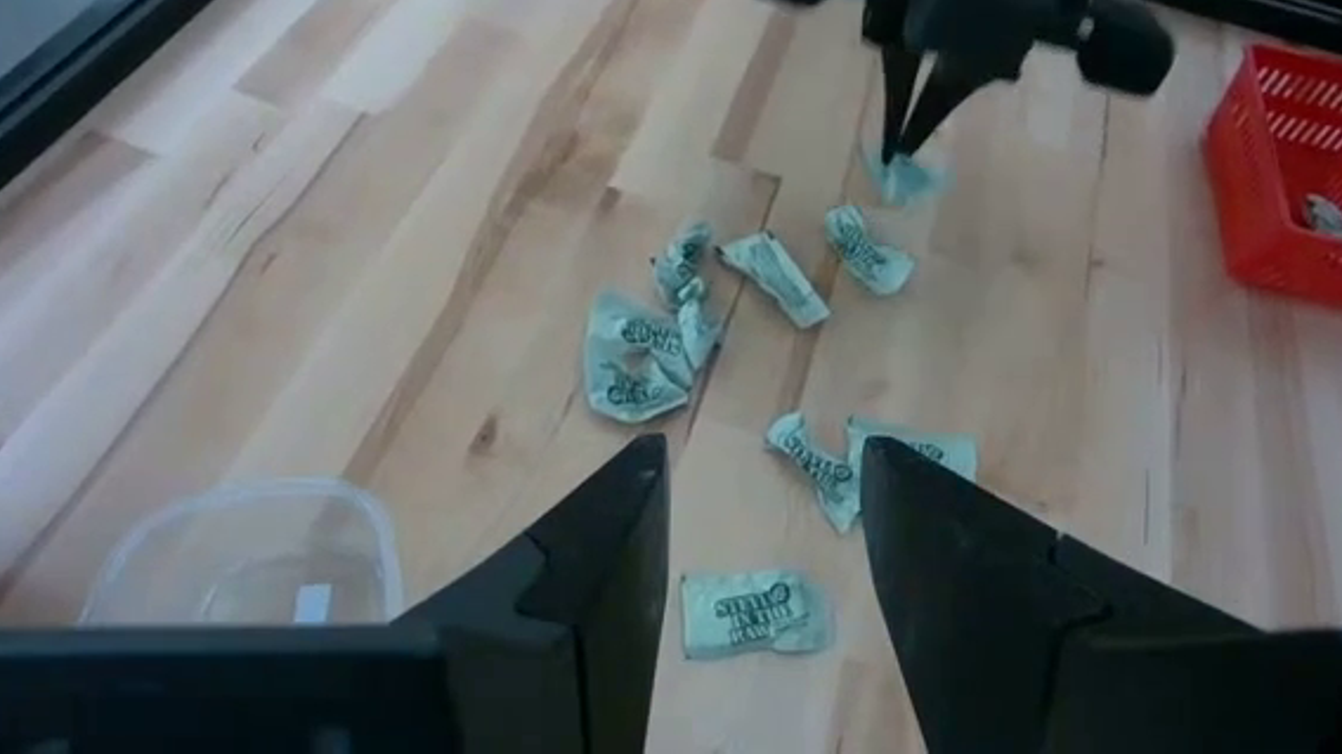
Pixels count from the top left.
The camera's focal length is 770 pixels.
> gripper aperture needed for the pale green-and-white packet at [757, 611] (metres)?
The pale green-and-white packet at [757, 611]: about 0.029 m.
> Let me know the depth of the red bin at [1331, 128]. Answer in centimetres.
I'd say 47.2 cm.
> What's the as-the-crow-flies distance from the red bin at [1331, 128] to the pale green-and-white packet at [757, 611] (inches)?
Around 18.6 in, point to point.
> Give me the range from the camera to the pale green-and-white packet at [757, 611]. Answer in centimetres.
30.5 cm, roughly.
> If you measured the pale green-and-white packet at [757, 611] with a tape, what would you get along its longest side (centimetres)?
5.9 cm end to end.
